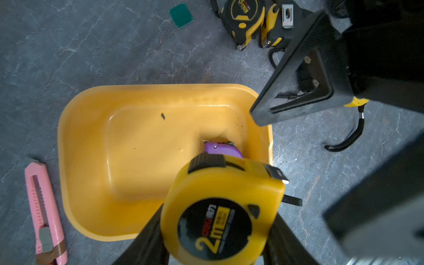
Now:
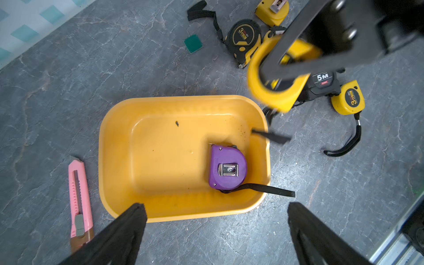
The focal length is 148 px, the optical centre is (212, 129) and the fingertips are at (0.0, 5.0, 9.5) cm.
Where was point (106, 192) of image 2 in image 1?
[71, 203]
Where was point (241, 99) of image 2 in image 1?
[240, 89]
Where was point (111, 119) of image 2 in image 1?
[74, 112]
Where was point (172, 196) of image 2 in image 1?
[159, 201]
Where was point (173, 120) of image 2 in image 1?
[158, 113]
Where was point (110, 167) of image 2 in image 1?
[76, 172]
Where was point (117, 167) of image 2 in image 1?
[88, 170]
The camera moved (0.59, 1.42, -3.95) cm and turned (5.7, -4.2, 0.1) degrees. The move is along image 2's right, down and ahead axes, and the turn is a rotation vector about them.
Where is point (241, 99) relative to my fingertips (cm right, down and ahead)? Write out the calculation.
In image 1: (240, 89)
Lens distortion: small
Without the rotation = (240, 89) rotated by (-5.7, 4.2, -0.1) degrees = (251, 104)
Shift in x = 251 - 241 = 10 px
Pixels from centre = 251 - 212 = 39 px
Depth = (focal length · move right - pixels from centre · move ahead) / shift = (148 · 0.59 - 39 · (-3.95)) / 10 = (87.32 - (-154.05)) / 10 = 241.37 / 10 = 24.1 cm
Right of the camera ≈ 4.7 cm
Down from the camera ≈ -4.5 cm
From the fingertips = (right, down, depth) - fingertips = (4.7, -4.5, 24.1) - (0.0, 5.0, 9.5) = (4.7, -9.5, 14.6) cm
Would closing now pinch that exact spot? no
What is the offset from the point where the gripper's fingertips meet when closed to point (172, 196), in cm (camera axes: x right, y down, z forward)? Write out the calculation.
In image 1: (159, 201)
Lens distortion: small
Without the rotation = (159, 201) rotated by (-5.7, 4.2, -0.1) degrees = (169, 218)
Shift in y = 218 - 196 = 22 px
Pixels from centre = 218 - 129 = 89 px
Depth = (focal length · move down - pixels from centre · move ahead) / shift = (148 · 1.42 - 89 · (-3.95)) / 22 = (210.16 - (-351.55)) / 22 = 561.71 / 22 = 25.5 cm
Right of the camera ≈ -7.0 cm
Down from the camera ≈ 10.9 cm
From the fingertips = (right, down, depth) - fingertips = (-7.0, 10.9, 25.5) - (0.0, 5.0, 9.5) = (-7.0, 5.9, 16.0) cm
Would closing now pinch that exact spot? no
